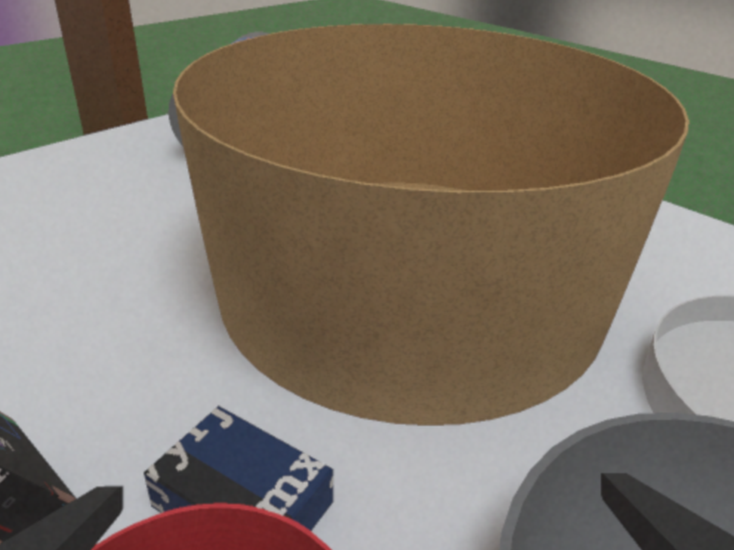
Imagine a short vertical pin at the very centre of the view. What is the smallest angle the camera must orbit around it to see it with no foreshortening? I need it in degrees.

35°.

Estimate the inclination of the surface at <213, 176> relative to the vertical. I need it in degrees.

3°.

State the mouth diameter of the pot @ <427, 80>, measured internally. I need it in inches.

8.8 inches.

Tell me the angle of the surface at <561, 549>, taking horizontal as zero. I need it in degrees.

53°.

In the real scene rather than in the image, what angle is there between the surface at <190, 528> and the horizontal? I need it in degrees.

90°.

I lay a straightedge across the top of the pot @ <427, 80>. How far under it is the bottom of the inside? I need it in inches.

4.1 inches.

